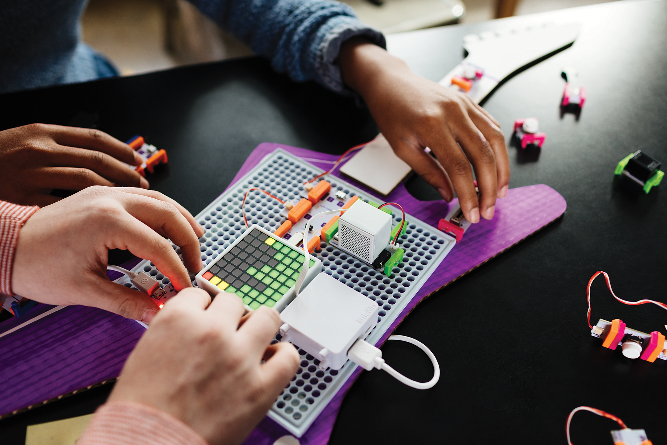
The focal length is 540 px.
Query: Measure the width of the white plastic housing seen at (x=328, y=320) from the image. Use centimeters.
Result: around 5.6cm
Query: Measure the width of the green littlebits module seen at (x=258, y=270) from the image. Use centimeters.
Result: around 4.9cm
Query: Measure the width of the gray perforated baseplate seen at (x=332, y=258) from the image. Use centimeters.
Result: around 13.5cm
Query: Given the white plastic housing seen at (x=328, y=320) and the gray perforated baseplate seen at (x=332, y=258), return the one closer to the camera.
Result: the white plastic housing
